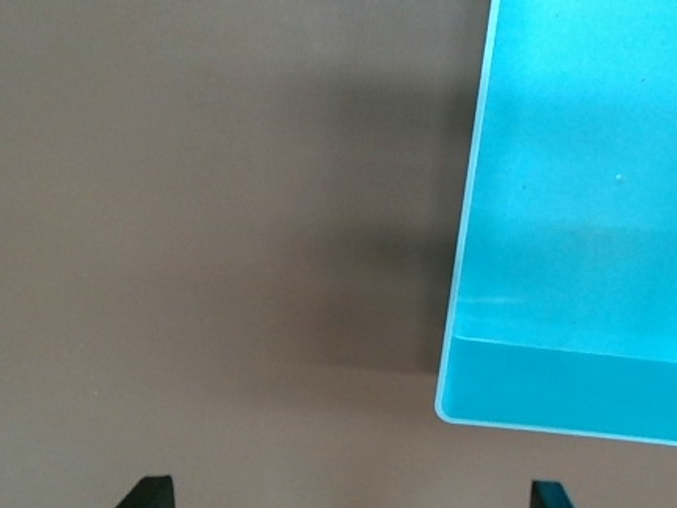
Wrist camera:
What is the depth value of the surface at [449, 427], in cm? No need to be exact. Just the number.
54
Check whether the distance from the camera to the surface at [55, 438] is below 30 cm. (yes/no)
No
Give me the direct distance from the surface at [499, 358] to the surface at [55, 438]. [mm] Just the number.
437
